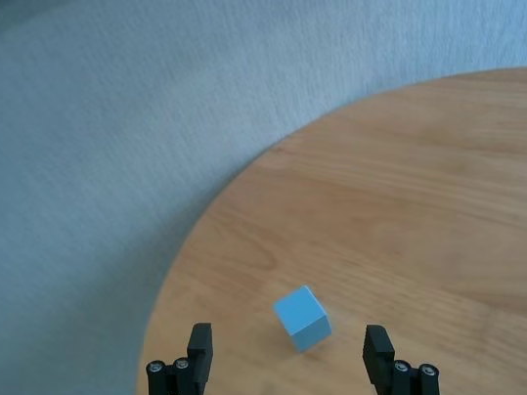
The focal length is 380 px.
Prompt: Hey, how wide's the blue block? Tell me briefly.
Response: Something like 3.0 centimeters.

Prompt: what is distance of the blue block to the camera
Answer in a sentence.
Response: Its depth is about 27.3 centimeters.

